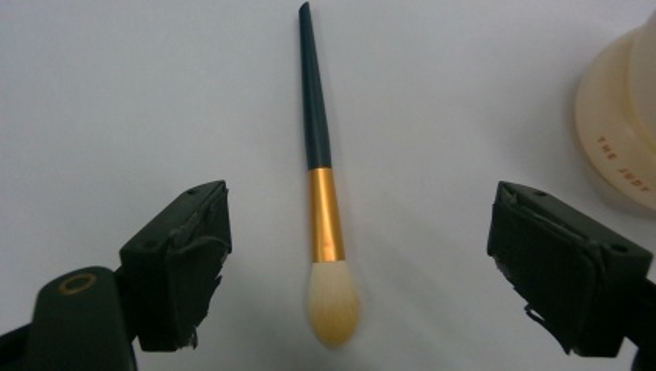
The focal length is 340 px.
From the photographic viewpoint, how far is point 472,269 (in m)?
0.166

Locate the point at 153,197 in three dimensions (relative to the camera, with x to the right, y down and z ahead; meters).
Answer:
(-0.092, 0.006, 0.178)

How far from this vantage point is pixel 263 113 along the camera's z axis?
18.8cm

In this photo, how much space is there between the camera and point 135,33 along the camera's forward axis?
20.3cm

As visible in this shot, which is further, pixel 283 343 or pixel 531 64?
pixel 531 64

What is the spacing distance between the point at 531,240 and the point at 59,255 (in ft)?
0.685

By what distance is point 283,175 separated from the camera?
0.589ft

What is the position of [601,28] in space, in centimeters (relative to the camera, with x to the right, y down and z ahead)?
(16.2, -9.3, 19.8)

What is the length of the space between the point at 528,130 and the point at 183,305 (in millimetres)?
188

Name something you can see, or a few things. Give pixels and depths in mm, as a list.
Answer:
- brush (322, 192): 166 mm
- cup (619, 139): 153 mm

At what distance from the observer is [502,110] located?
0.186 metres

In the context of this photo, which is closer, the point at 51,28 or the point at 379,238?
the point at 379,238

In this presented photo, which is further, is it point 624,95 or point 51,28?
point 51,28

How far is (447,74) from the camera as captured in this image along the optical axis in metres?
0.192

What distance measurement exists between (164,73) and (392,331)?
188 millimetres

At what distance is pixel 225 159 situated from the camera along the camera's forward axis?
7.18 inches

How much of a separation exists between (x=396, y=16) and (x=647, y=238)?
0.588 ft

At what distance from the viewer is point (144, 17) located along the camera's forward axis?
20.5 cm
